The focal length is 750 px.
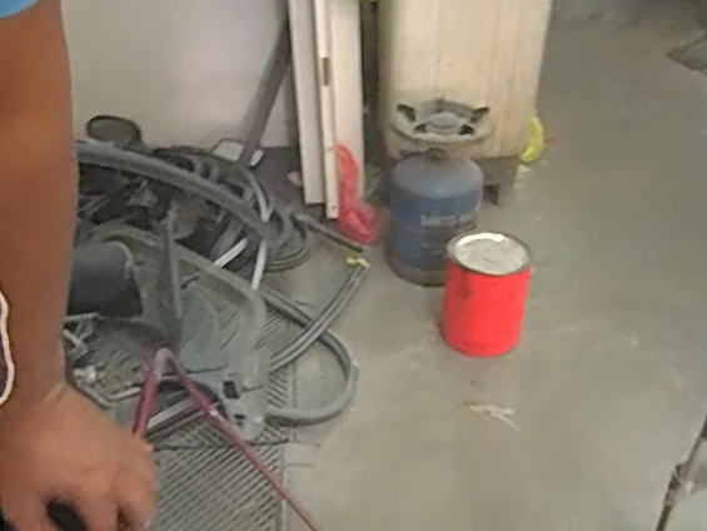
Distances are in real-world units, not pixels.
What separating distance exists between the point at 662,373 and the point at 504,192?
0.63m

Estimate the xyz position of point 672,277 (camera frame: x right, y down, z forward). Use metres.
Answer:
(0.763, 0.028, 1.793)

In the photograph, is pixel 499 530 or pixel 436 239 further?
pixel 436 239

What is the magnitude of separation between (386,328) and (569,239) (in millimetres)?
668

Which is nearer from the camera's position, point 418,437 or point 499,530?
point 499,530

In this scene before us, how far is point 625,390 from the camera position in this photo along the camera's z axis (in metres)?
1.44

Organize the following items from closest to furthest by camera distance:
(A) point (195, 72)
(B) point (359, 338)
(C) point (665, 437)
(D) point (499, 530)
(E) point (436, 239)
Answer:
(D) point (499, 530)
(C) point (665, 437)
(B) point (359, 338)
(E) point (436, 239)
(A) point (195, 72)

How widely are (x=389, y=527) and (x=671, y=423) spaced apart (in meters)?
0.56

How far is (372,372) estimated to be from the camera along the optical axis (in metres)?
1.44

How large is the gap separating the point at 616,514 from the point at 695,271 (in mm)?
809

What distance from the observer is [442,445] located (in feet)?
4.35

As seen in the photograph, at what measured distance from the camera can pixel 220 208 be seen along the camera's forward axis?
5.615 ft

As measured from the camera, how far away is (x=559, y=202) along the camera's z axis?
7.066 ft

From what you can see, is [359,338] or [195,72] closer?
[359,338]

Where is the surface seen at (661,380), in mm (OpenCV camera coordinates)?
(597, 222, 1456)

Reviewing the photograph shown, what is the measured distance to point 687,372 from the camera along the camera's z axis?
4.784 feet

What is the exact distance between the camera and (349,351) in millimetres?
1481

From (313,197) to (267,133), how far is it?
346 mm

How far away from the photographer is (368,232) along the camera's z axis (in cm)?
185.2

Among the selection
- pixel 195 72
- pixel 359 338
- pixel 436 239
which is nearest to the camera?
pixel 359 338

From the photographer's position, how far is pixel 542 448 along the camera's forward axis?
132.1cm

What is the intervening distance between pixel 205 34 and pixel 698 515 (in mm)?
1681

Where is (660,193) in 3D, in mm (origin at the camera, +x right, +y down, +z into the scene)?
(889, -209, 2175)
